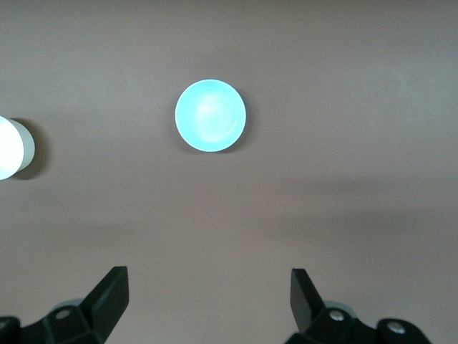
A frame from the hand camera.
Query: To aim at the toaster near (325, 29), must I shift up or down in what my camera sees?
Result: not visible
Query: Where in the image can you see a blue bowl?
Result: (210, 115)
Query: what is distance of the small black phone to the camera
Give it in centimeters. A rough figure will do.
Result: small black phone not found
